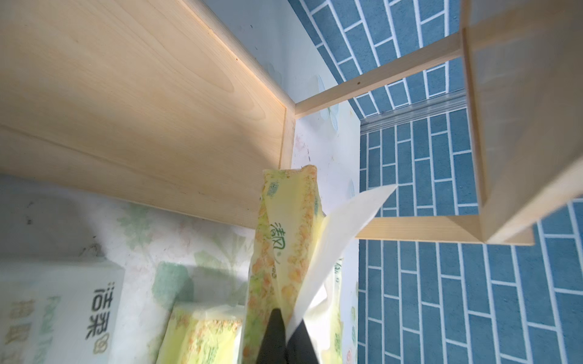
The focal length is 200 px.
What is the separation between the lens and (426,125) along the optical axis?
56.8 centimetres

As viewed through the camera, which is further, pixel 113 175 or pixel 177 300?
pixel 177 300

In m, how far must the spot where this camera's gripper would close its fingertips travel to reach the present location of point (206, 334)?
0.095

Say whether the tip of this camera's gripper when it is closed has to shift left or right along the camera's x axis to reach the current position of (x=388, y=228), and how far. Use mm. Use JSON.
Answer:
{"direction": "right", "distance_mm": 95}

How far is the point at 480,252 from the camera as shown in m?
0.446

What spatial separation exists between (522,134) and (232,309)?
20.7 cm

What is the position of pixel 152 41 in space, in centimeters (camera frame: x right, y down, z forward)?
(-10.9, -11.9, 16.8)

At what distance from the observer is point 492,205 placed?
0.375ft

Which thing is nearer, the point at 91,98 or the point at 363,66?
the point at 91,98

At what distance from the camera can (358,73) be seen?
1.641 ft

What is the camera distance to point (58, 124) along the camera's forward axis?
12.5cm

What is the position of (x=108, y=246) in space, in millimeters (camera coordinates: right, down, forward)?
(-124, 34, 143)

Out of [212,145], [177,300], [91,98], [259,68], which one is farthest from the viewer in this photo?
[259,68]

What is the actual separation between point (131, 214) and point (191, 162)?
6.3 centimetres

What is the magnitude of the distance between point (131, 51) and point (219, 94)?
3.11 inches

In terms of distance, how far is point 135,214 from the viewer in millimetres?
157

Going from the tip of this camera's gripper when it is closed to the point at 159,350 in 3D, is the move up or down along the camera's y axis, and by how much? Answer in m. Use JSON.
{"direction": "down", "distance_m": 0.067}

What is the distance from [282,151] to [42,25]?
226 millimetres

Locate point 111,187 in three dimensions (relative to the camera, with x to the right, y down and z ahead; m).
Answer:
(-0.121, -0.005, 0.143)

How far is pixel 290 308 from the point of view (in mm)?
80

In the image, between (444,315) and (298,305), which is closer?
(298,305)

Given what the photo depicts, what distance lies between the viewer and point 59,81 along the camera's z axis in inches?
4.93

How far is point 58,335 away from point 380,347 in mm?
624

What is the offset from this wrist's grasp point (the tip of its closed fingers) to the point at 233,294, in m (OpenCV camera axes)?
(-0.057, 0.051, 0.128)

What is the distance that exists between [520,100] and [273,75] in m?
0.276

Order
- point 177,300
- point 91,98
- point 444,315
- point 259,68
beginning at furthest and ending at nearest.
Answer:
point 444,315 > point 259,68 > point 177,300 > point 91,98

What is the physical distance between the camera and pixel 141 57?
159 mm
